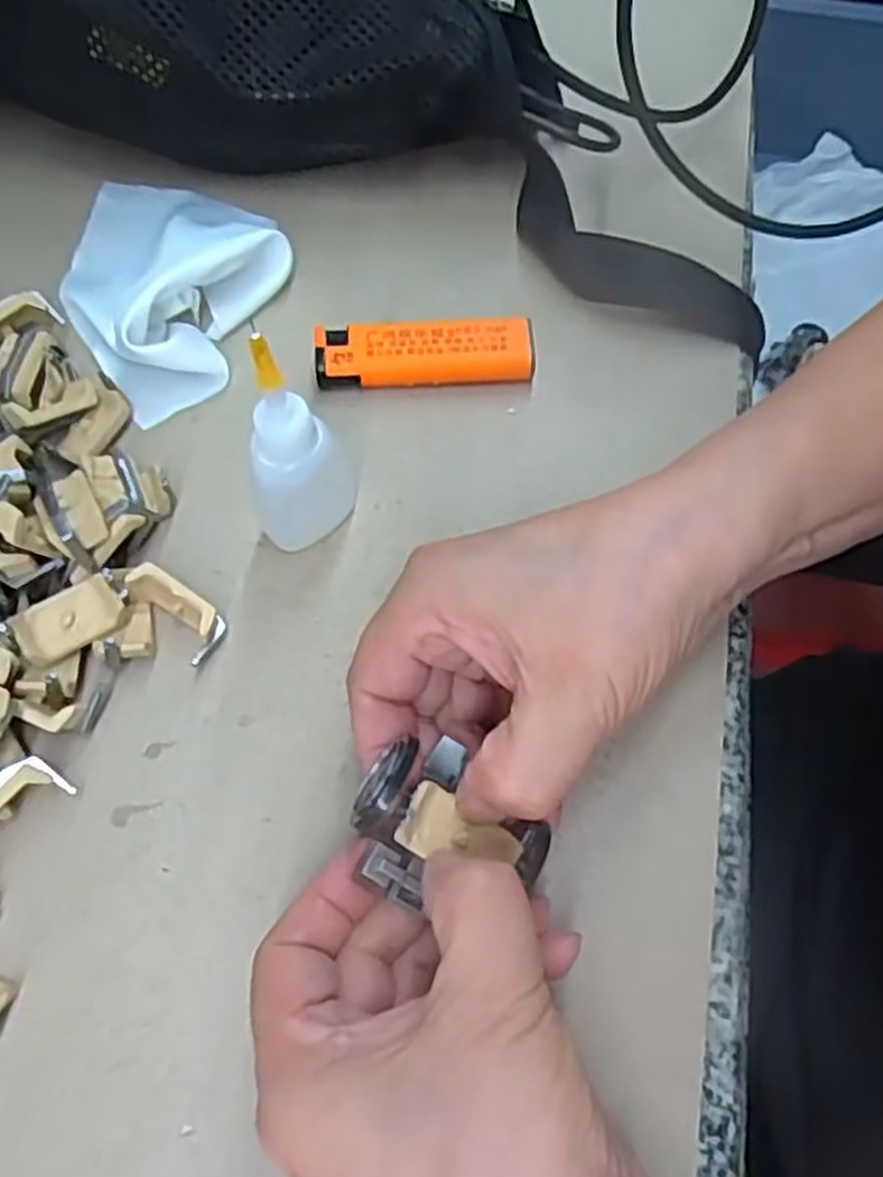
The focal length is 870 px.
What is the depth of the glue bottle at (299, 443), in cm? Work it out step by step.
Endpoints: (260, 333), (291, 553)
Real span ≈ 6.8 cm
Span in the image = √((291 − 260)² + (553 − 333)²) = 222 px
Distance from the camera = focal length × real span / span in the image = 870 × 6.8 / 222 = 26.6 cm
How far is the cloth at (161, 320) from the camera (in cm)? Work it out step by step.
Endpoints: (227, 203), (137, 426)
Real span ≈ 9.3 cm
Span in the image = √((227 − 137)² + (426 − 203)²) = 240 px
Distance from the camera = focal length × real span / span in the image = 870 × 9.3 / 240 = 33.7 cm
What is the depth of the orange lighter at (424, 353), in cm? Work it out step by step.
Endpoints: (314, 358), (534, 349)
Real span ≈ 8.2 cm
Span in the image = √((534 − 314)² + (358 − 349)²) = 220 px
Distance from the camera = focal length × real span / span in the image = 870 × 8.2 / 220 = 32.4 cm
